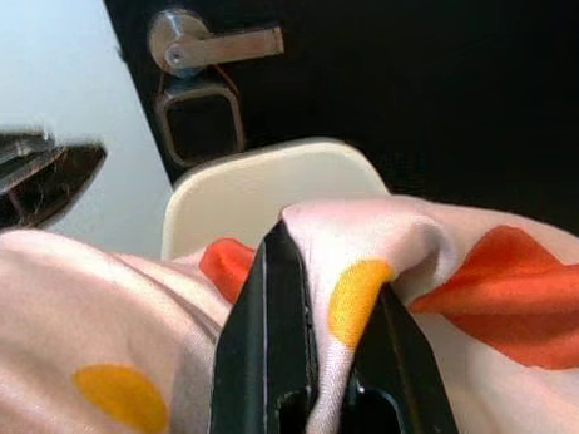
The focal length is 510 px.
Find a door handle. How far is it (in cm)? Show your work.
Position in the image: (182, 44)
Edges: (149, 37), (262, 57)
Size in pixels = √((262 − 149)² + (57 − 37)²) = 115 px
Physical size ≈ 11.6 cm
Depth = focal length × physical size / size in pixels = 510 × 11.6 / 115 = 51.4 cm
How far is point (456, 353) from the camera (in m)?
0.108
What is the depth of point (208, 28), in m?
0.516
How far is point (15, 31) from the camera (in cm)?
57.0
